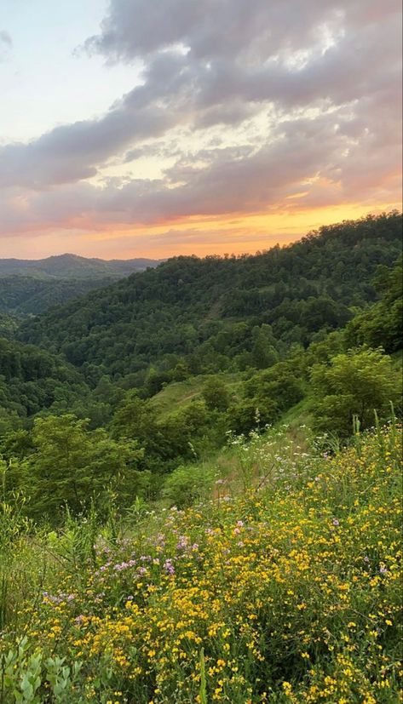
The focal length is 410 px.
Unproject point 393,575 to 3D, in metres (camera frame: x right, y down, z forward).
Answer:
(1.14, 1.33, 2.46)

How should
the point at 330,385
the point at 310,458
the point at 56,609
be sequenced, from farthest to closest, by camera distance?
the point at 330,385, the point at 310,458, the point at 56,609

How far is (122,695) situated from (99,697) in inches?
5.1

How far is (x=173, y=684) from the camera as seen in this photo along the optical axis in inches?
78.7

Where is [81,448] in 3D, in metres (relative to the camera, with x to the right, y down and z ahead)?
(-3.43, 2.75, 11.83)

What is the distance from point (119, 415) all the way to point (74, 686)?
63.3 feet

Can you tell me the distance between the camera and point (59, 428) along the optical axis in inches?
468

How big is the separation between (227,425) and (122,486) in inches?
360

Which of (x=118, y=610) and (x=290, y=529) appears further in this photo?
(x=290, y=529)

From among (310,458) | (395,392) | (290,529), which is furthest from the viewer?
(395,392)

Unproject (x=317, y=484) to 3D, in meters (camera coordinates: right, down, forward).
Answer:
(1.14, 1.31, 4.07)

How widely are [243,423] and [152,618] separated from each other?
17.6 m

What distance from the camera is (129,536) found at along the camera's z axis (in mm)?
3510

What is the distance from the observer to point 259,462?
4.91 metres

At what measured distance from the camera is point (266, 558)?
9.24 feet

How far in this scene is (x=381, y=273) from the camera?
2355 cm

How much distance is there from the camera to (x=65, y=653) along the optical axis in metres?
2.18

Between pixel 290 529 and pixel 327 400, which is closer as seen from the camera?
pixel 290 529

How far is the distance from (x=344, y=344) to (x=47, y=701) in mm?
20570

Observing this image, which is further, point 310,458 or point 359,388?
point 359,388

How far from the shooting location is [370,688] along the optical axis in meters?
1.87

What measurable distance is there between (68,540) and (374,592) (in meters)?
2.33

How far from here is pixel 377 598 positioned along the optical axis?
2.38 meters
